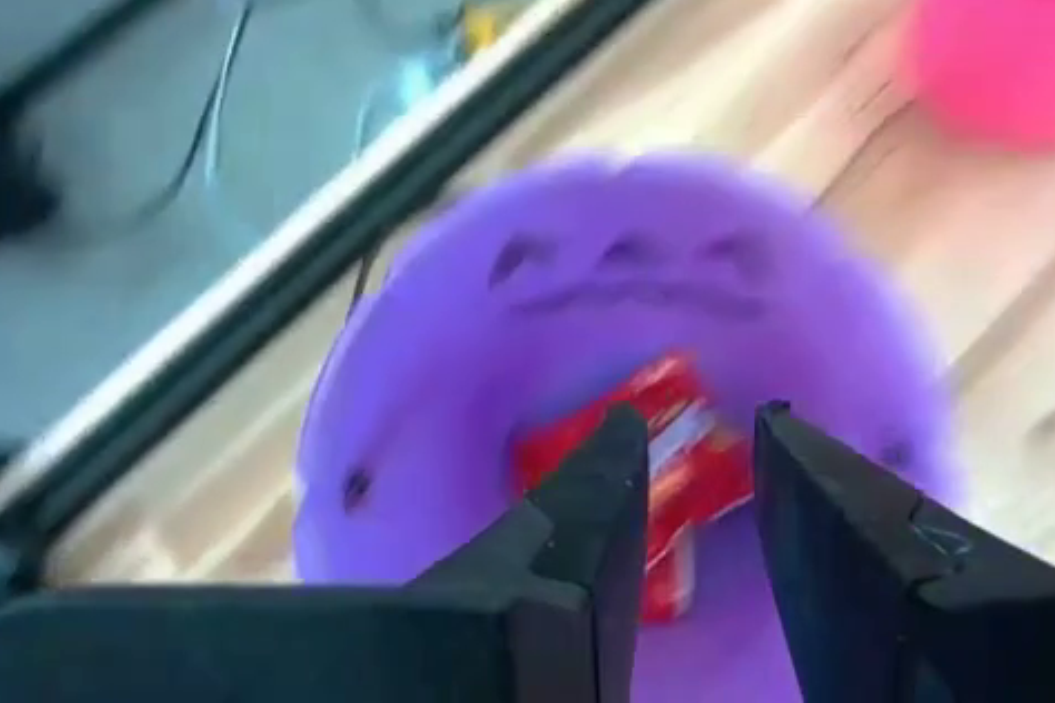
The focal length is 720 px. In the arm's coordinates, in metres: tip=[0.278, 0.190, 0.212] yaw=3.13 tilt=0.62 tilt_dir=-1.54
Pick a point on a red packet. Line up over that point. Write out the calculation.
Red packet: at (702, 461)
Going straight down, the gripper lands at: (677, 482)
Offset right in the picture ≈ 0.010 m
Offset up in the picture ≈ 0.008 m
Picture right, in the arm's axes = (cos(yaw), sin(yaw)) = (cos(3.13), sin(3.13)) = (-1.000, 0.012)
Picture up, in the arm's axes = (-sin(yaw), cos(yaw)) = (-0.012, -1.000)
Move = offset right × picture right + offset up × picture up = 0.010 × (-1.000, 0.012) + 0.008 × (-0.012, -1.000) = (-0.010, -0.008) m
Target = tip + move = (0.278, 0.190) + (-0.010, -0.008) = (0.268, 0.182) m
Length of the move = √((-0.010)² + (-0.008)²) = 0.013 m
Already lined up (within 0.02 m)? 0.013 < 0.02, so yes
